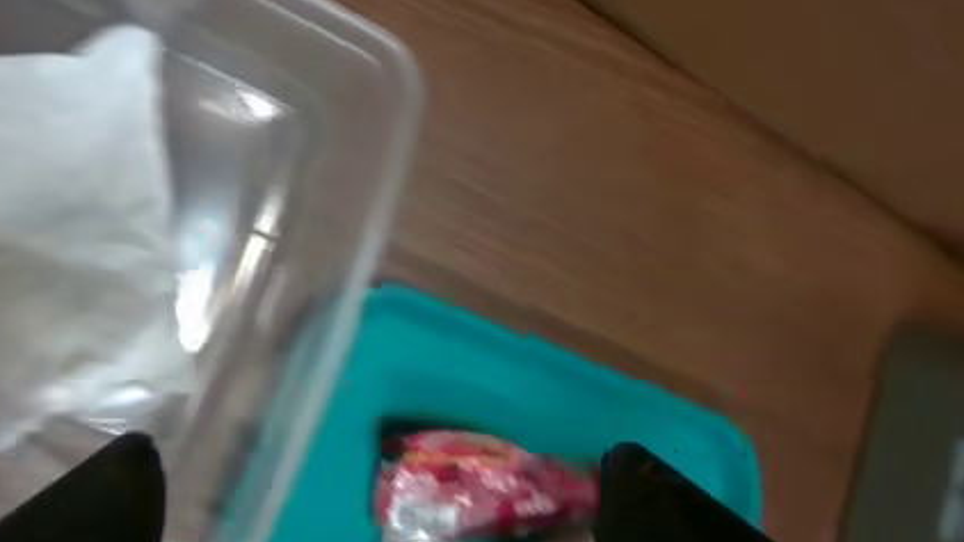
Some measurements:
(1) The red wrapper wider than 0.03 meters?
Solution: Yes
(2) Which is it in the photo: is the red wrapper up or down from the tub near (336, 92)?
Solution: Down
